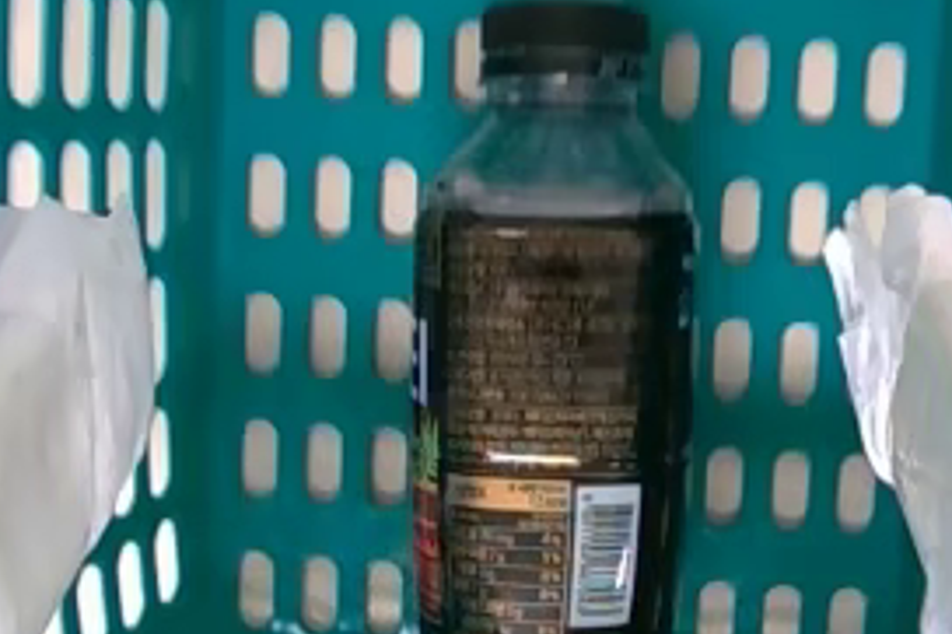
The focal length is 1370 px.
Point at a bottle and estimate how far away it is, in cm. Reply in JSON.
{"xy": [554, 439], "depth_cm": 30.0}
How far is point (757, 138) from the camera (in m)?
0.35
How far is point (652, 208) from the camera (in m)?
0.30
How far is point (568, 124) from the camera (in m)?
0.31
